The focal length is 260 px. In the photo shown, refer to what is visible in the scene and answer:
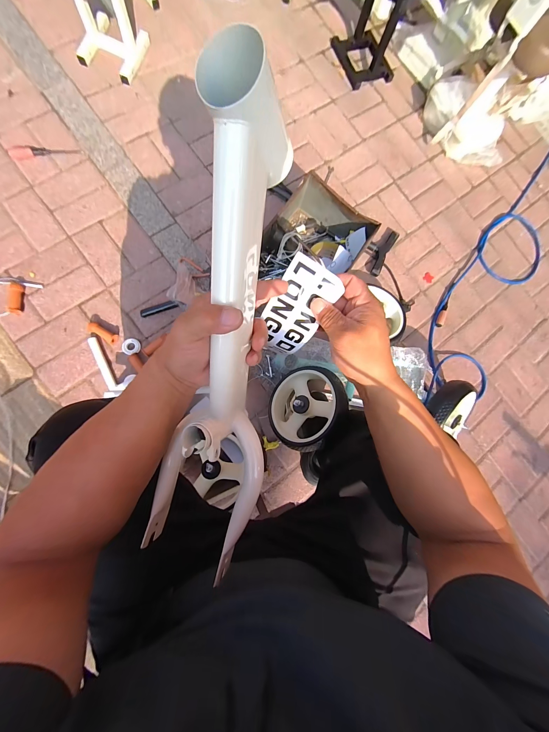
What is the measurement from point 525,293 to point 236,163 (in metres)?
1.372

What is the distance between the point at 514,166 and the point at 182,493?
1710 millimetres

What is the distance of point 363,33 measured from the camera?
101.1cm

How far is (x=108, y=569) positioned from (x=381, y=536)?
36.8 cm

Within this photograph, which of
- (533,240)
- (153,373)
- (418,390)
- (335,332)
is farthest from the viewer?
(533,240)

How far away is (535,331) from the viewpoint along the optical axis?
1.043 meters

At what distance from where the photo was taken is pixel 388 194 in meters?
1.004

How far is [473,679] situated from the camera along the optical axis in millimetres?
184

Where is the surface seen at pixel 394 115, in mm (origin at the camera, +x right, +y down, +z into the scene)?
(470, -983, 1031)

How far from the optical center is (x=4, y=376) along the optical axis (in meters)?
0.716

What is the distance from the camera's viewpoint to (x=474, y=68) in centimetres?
106.0

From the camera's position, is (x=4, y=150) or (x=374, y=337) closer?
(x=374, y=337)

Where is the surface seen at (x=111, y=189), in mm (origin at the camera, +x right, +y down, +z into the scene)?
(-516, -561, 833)

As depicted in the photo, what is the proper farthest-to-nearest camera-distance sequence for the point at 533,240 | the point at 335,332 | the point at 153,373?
1. the point at 533,240
2. the point at 335,332
3. the point at 153,373

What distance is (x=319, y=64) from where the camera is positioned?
1000 millimetres

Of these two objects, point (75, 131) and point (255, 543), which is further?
point (75, 131)

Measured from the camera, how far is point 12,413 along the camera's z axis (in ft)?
2.339

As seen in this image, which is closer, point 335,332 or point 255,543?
point 335,332

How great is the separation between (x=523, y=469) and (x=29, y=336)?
1680 millimetres

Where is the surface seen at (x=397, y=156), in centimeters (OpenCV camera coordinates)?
(47.8, -81.3, 101.9)

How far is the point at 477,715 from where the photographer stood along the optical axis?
0.561 feet

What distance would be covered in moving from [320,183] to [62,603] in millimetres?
1002

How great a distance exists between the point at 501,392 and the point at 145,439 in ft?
4.021
